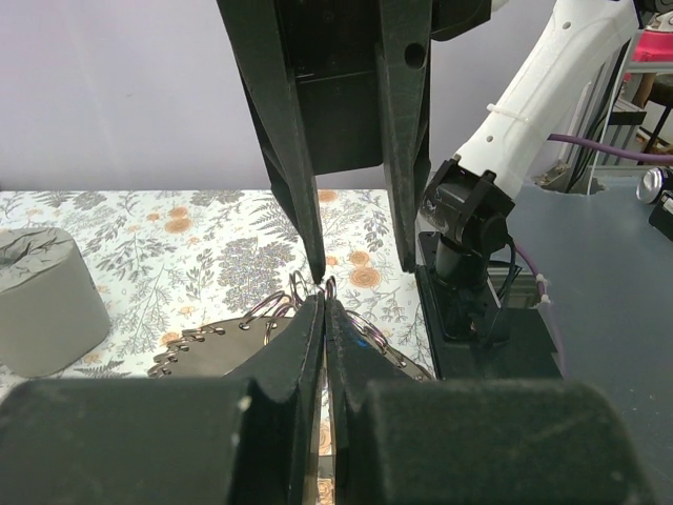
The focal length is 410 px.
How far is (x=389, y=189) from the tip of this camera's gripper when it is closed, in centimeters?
5.4

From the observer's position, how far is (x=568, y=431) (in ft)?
0.10

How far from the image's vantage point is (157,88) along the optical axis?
2.147 feet

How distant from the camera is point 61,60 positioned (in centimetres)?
63.3

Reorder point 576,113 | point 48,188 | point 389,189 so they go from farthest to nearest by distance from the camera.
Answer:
point 48,188
point 576,113
point 389,189

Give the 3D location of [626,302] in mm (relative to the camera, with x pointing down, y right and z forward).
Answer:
(55, 353, 482)

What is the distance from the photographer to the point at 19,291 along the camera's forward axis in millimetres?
359

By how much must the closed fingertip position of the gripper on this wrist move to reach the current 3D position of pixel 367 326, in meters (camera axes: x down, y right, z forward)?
(0.060, 0.045, 0.309)

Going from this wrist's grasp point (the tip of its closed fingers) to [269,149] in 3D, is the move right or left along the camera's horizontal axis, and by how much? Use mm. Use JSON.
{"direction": "left", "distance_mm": 23}

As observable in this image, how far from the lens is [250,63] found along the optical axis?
6.03 inches

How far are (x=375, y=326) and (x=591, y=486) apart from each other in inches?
17.17

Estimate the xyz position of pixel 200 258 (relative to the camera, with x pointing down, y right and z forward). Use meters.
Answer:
(0.003, -0.175, 0.564)

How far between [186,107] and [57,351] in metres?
0.43

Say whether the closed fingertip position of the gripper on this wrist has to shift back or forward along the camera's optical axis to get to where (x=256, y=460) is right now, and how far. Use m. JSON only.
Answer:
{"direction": "back", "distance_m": 0.113}

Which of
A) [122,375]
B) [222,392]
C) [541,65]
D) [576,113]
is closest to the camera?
[222,392]

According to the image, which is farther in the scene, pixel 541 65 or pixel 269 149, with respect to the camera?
pixel 541 65

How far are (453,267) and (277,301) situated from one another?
21.0 centimetres

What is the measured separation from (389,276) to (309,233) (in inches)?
15.13

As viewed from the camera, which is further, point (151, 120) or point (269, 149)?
point (151, 120)

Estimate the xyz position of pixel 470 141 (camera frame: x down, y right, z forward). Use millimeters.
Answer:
(-118, 147, 424)

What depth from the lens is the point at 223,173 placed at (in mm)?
736

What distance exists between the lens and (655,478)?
325 millimetres

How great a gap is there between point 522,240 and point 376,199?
0.754 ft

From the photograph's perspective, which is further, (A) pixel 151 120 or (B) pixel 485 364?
(A) pixel 151 120

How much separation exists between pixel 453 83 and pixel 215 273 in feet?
1.54

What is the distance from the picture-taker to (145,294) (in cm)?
50.8

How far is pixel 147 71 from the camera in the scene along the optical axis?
0.64 m
